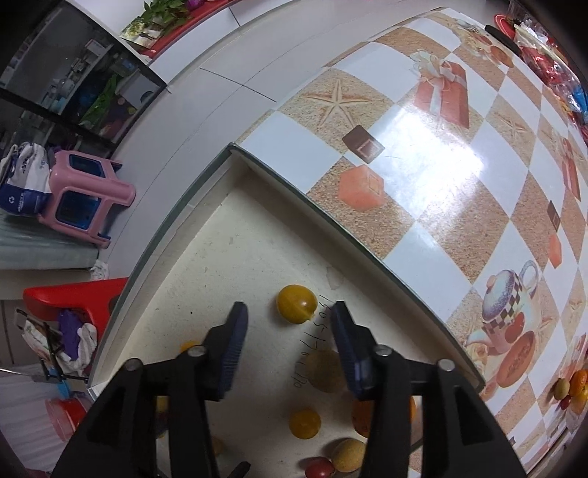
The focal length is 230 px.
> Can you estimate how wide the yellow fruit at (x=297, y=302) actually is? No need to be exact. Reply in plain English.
Roughly 22 mm.
